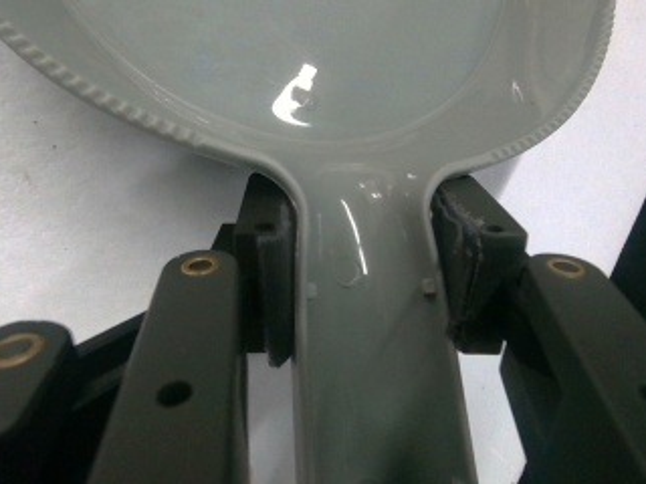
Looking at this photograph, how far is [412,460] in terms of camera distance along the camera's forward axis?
78 millimetres

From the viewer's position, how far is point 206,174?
0.117 meters

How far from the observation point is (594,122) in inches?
6.30

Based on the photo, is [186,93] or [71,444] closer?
[71,444]

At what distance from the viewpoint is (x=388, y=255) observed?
93 millimetres

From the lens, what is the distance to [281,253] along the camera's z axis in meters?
0.082

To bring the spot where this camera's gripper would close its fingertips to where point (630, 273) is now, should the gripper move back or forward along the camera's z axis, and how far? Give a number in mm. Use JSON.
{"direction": "forward", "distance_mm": 165}

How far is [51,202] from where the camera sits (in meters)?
0.106

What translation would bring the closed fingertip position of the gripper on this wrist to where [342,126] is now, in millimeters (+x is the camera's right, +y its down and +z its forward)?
(-1, -26, 8)

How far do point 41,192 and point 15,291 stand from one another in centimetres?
2.4

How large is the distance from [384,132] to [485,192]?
0.112 feet

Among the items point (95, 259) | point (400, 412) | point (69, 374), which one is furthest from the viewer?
point (95, 259)

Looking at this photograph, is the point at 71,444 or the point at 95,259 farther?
the point at 95,259

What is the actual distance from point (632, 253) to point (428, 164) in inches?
9.72

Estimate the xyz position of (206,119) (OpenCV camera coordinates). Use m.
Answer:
(-0.027, -0.029, 0.104)

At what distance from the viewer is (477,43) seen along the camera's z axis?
13.3 centimetres

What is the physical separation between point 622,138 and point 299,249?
0.144 meters

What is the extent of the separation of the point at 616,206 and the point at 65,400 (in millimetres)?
174

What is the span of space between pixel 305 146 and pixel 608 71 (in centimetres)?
13.5

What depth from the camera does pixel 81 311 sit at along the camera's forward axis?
4.06 inches

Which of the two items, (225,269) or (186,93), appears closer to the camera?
(225,269)

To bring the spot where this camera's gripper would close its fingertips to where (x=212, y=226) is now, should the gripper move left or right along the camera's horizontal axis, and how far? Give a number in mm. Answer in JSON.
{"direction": "left", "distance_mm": 35}

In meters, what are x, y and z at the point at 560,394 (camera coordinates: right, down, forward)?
(0.036, 0.023, 0.065)

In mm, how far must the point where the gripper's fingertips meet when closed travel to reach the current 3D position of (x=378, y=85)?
42

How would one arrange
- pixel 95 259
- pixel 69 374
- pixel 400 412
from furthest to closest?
pixel 95 259
pixel 400 412
pixel 69 374

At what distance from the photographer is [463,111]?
122 millimetres

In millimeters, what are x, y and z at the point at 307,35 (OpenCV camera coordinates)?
(-4, -56, 119)
